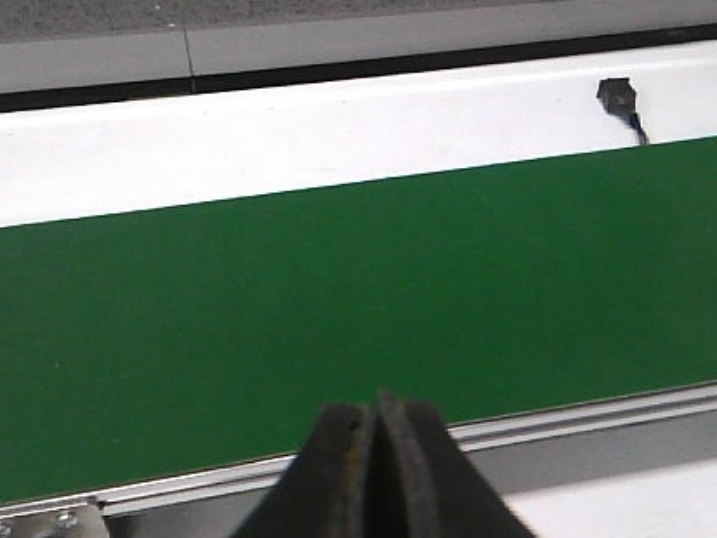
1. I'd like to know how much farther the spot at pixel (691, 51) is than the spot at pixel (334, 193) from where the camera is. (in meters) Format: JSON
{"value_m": 0.200}
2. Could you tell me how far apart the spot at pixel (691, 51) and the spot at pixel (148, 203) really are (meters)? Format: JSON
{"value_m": 0.413}
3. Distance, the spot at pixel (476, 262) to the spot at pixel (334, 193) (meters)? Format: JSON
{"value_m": 0.083}
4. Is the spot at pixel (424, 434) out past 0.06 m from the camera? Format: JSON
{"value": true}
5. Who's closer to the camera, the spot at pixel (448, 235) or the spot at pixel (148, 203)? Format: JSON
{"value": "spot at pixel (448, 235)"}
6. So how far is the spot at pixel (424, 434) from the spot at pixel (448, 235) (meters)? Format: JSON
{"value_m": 0.315}
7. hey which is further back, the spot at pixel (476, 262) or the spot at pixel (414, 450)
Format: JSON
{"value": "spot at pixel (476, 262)"}
